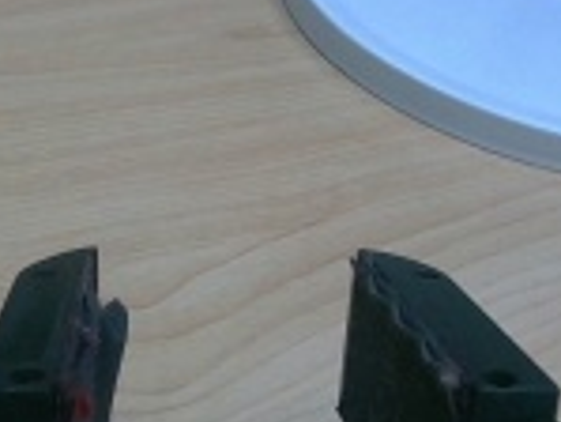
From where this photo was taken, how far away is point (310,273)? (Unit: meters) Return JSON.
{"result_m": 0.212}
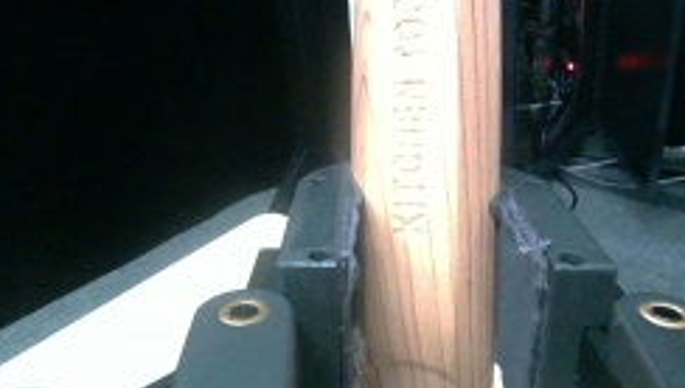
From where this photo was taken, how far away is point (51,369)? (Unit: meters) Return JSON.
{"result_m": 0.531}
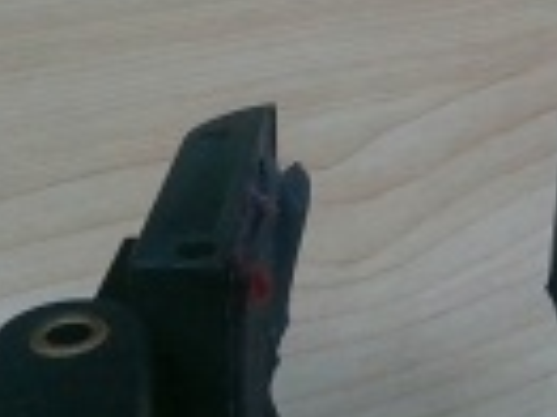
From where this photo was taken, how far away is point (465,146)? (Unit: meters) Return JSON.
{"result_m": 0.202}
